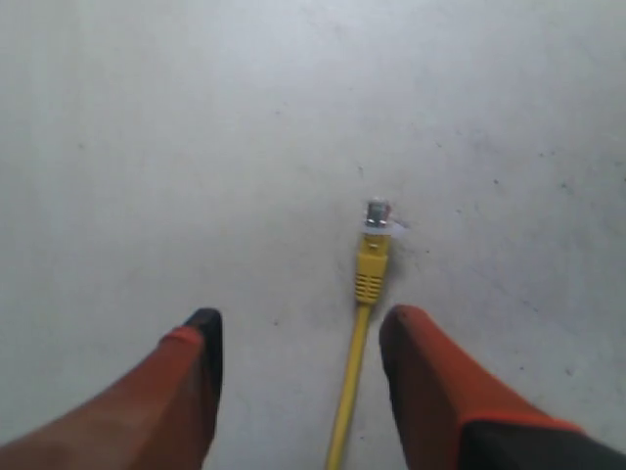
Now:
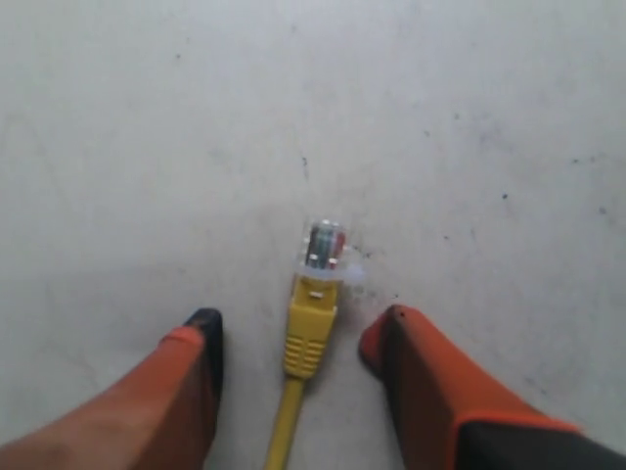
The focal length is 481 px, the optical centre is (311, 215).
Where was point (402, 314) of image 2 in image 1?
on the gripper
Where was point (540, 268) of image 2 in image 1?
[524, 227]
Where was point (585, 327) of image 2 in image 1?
[561, 266]
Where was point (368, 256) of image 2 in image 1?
[406, 227]
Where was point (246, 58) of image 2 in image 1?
[321, 108]
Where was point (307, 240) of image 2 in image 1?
[366, 212]
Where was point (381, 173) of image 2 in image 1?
[412, 172]
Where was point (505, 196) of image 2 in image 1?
[496, 181]
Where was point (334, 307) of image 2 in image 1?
[386, 256]
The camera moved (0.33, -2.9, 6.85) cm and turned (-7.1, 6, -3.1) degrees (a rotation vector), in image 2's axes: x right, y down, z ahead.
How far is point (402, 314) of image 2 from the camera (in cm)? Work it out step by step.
Match in image 1: it moves with the camera, so can't triangulate
Estimated depth: about 11.4 cm
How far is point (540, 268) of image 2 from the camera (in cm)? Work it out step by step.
Match in image 1: (524, 227)
Lens distortion: small
With the camera's turn undone = (524, 227) rotated by (7.1, -6, 3.1) degrees = (467, 178)
Disparity in y = 178 - 268 = -90 px
Pixels from centre = 178 - 215 = -37 px
Depth = (focal length * move down - pixels from centre * move ahead) / disparity = (481 * (-2.9) - (-37) * 6.85) / (-90) = (-1394.9 - (-253.45)) / (-90) = -1141.45 / (-90) = 12.7 cm
